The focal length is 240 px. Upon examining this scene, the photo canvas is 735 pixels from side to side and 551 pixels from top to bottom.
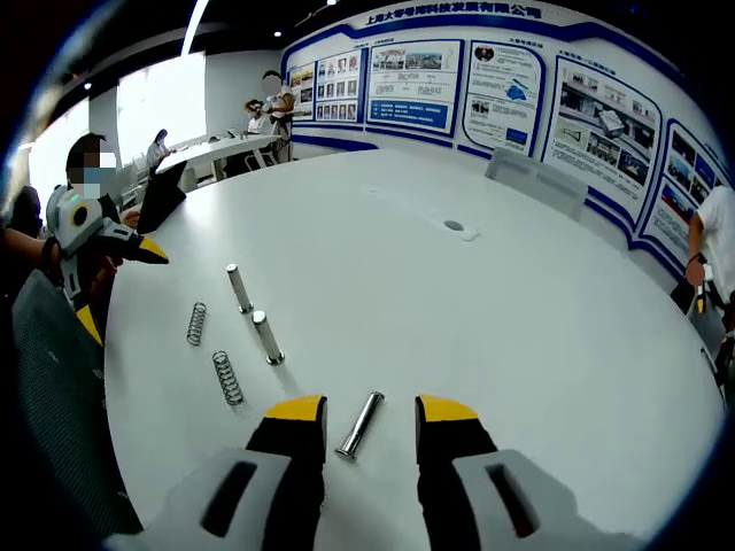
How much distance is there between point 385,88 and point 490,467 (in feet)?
9.59

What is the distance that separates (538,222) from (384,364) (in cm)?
59.7

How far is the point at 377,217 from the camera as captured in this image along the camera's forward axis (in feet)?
1.42

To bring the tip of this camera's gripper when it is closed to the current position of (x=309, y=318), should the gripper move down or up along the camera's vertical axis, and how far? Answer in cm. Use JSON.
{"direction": "up", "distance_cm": 2.7}

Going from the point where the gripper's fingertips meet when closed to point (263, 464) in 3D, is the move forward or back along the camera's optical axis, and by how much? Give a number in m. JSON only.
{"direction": "back", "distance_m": 0.075}

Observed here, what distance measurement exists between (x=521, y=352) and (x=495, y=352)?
35 millimetres

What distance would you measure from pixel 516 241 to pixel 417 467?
435 millimetres

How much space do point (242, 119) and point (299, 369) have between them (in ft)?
15.75

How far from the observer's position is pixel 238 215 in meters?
0.43

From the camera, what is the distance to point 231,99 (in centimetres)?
276.0

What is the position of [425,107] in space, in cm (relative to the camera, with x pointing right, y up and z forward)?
(51.5, 169.8, 183.3)

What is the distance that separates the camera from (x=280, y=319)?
23.6 cm

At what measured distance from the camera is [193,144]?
277.8 cm

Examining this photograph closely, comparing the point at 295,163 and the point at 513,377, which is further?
the point at 295,163

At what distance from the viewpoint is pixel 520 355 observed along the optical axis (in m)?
0.21

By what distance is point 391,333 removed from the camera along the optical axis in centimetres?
23.3

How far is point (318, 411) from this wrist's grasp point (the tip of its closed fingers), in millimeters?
46

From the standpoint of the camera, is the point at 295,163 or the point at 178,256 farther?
the point at 295,163

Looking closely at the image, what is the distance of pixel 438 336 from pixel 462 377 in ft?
0.16

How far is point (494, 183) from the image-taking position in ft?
2.58

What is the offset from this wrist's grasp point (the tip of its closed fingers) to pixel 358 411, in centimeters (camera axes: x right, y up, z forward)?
(-1.4, -3.8, 4.6)

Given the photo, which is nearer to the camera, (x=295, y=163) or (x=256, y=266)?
(x=256, y=266)

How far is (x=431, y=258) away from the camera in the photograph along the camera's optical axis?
33.9cm

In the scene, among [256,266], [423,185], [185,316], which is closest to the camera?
[185,316]

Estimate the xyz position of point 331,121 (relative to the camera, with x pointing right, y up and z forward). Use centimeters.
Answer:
(-56.9, 229.7, 282.2)

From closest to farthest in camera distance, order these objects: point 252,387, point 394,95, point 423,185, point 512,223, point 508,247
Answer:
1. point 252,387
2. point 508,247
3. point 512,223
4. point 423,185
5. point 394,95

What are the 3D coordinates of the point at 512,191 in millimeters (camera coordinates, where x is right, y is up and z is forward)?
(527, 348, 748)
